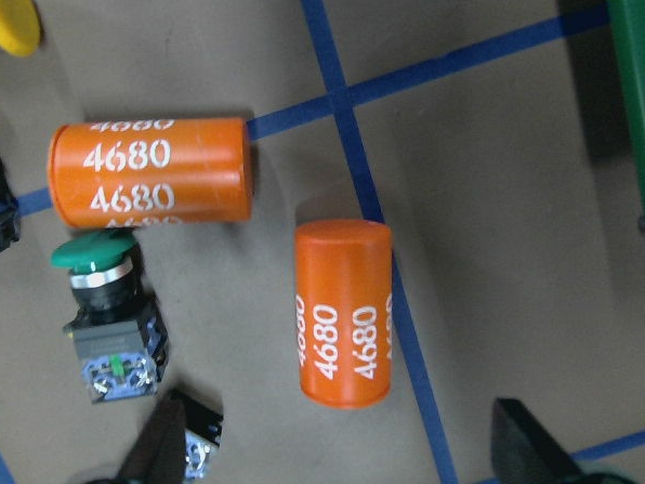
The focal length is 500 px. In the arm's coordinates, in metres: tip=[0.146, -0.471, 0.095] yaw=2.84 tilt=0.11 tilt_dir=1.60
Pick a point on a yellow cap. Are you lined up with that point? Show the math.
Yellow cap: at (3, 10)
Spot straight below the gripper: (324, 325)
Gap right in the image ≈ -0.131 m
Gap up in the image ≈ 0.136 m
Image right, in the arm's axes = (cos(yaw), sin(yaw)) = (cos(2.84), sin(2.84)) = (-0.955, 0.297)
Image up, in the arm's axes = (-sin(yaw), cos(yaw)) = (-0.297, -0.955)
Move = gap right · image right + gap up · image up = -0.131 · (-0.955, 0.297) + 0.136 · (-0.297, -0.955) = (0.085, -0.169) m
Goal = tip + move = (0.146, -0.471) + (0.085, -0.169) = (0.231, -0.640) m
Distance to move = √(0.085² + (-0.169)²) = 0.189 m
Lined up (within 0.02 m)? 0.189 ≥ 0.02, so no
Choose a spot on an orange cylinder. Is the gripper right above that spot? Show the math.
Orange cylinder: at (343, 256)
Spot straight below the gripper: (324, 325)
Gap right in the image ≈ 0.008 m
Gap up in the image ≈ 0.032 m
Image right, in the arm's axes = (cos(yaw), sin(yaw)) = (cos(2.84), sin(2.84)) = (-0.955, 0.297)
Image up, in the arm's axes = (-sin(yaw), cos(yaw)) = (-0.297, -0.955)
Move = gap right · image right + gap up · image up = 0.008 · (-0.955, 0.297) + 0.032 · (-0.297, -0.955) = (-0.017, -0.028) m
Goal = tip + move = (0.146, -0.471) + (-0.017, -0.028) = (0.129, -0.499) m
Distance to move = √((-0.017)² + (-0.028)²) = 0.033 m
Lined up (within 0.02 m)? 0.033 ≥ 0.02, so no
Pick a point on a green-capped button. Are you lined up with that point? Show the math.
Green-capped button: at (95, 251)
Spot straight below the gripper: (324, 325)
Gap right in the image ≈ -0.101 m
Gap up in the image ≈ 0.033 m
Image right, in the arm's axes = (cos(yaw), sin(yaw)) = (cos(2.84), sin(2.84)) = (-0.955, 0.297)
Image up, in the arm's axes = (-sin(yaw), cos(yaw)) = (-0.297, -0.955)
Move = gap right · image right + gap up · image up = -0.101 · (-0.955, 0.297) + 0.033 · (-0.297, -0.955) = (0.087, -0.062) m
Goal = tip + move = (0.146, -0.471) + (0.087, -0.062) = (0.233, -0.533) m
Distance to move = √(0.087² + (-0.062)²) = 0.107 m
Lined up (within 0.02 m)? 0.107 ≥ 0.02, so no
